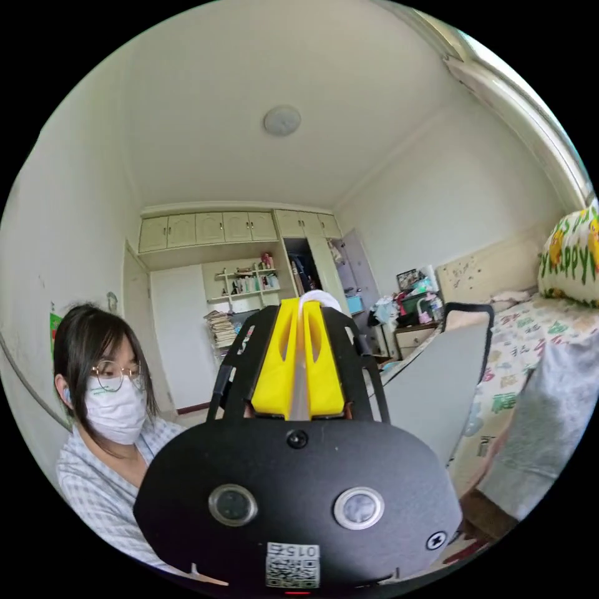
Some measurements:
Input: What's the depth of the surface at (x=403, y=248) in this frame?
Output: approximately 2.33 metres
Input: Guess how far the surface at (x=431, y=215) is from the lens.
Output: approximately 1.82 metres
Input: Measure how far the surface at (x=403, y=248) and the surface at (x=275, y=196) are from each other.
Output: approximately 2.28 metres
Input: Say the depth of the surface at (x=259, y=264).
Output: approximately 3.28 metres
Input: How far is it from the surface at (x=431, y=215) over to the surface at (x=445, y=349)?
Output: approximately 1.92 metres
